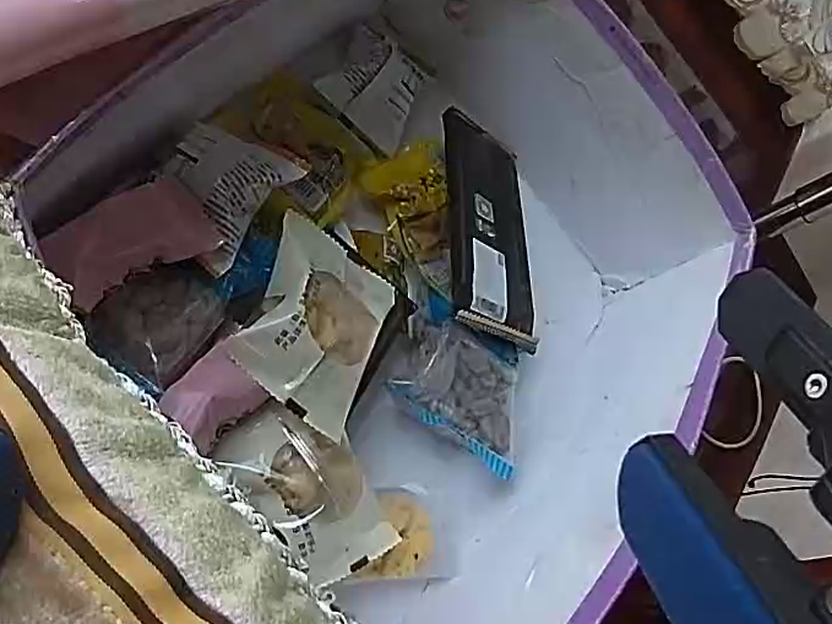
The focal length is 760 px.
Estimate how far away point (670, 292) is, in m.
0.403
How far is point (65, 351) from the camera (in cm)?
14.1
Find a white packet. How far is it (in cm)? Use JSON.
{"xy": [232, 175], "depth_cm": 31.0}
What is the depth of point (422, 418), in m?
0.336
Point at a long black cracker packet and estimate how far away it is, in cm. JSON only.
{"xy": [484, 191], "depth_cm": 40.5}
